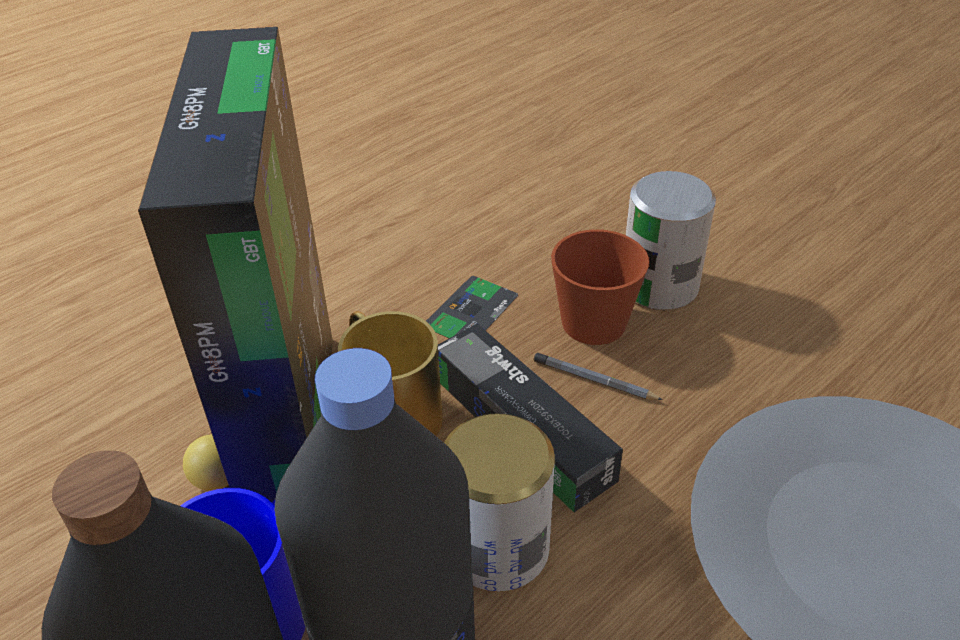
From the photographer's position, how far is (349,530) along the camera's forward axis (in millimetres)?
376

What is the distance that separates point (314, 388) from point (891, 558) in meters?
0.430

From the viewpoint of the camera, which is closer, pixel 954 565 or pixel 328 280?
pixel 954 565

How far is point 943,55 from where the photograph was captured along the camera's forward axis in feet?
3.984

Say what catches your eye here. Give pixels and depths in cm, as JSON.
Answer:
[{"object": "cup", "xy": [598, 269], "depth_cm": 83.7}, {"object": "pencil", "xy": [595, 377], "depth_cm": 77.8}]

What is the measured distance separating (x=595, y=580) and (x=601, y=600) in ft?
0.052

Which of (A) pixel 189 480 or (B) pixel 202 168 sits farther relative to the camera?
(A) pixel 189 480

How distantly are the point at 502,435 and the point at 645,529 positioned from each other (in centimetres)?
15.2

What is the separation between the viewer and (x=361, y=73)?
3.953 ft

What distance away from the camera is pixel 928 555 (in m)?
0.647

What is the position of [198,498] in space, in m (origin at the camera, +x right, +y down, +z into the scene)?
(-0.179, 0.113, 0.578)

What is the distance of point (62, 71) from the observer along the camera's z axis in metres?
1.223

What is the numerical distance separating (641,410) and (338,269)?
1.098ft

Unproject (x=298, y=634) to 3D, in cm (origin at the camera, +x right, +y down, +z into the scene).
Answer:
(-12.1, 20.9, 60.6)

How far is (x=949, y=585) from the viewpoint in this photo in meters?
0.630

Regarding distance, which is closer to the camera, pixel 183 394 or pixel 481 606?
pixel 481 606

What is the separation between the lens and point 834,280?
0.877 meters

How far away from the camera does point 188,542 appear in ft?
1.153
